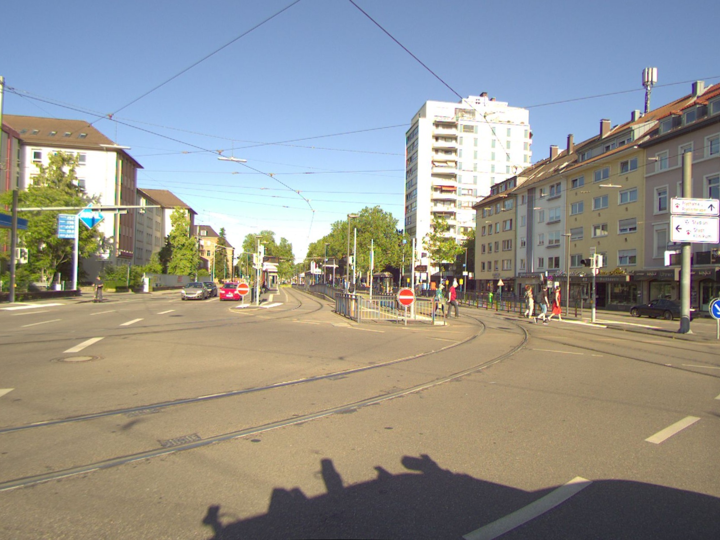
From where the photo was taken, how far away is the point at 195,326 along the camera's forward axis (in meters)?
12.7

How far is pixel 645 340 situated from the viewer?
42.1 ft

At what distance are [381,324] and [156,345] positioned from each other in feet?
24.6

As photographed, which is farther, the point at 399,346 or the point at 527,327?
the point at 527,327

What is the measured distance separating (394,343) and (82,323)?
9.11m

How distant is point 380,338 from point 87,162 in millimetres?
57836

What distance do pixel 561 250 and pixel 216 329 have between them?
47798 mm

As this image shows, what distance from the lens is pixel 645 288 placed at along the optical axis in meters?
40.3

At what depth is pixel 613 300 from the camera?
4361 cm

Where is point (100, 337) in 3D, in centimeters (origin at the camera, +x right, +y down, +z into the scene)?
(-578, 144, 962)

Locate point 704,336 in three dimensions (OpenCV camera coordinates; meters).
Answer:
(11.00, 2.06, 14.63)

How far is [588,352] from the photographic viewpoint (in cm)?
1019

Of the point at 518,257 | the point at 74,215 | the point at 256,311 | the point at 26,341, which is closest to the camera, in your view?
the point at 26,341

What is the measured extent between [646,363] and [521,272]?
50139 mm

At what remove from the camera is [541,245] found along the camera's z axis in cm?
5523

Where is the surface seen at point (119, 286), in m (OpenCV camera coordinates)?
(-26.60, 1.74, 47.80)

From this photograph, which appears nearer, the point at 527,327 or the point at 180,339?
the point at 180,339

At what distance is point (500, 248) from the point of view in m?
65.0

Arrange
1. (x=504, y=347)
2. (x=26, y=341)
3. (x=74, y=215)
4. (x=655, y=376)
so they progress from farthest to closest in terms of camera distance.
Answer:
(x=74, y=215) > (x=504, y=347) > (x=26, y=341) > (x=655, y=376)

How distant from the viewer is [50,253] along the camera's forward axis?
42056mm

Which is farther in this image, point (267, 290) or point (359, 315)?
point (267, 290)

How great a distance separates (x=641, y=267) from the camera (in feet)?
127

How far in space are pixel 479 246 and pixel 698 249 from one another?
37.8 meters
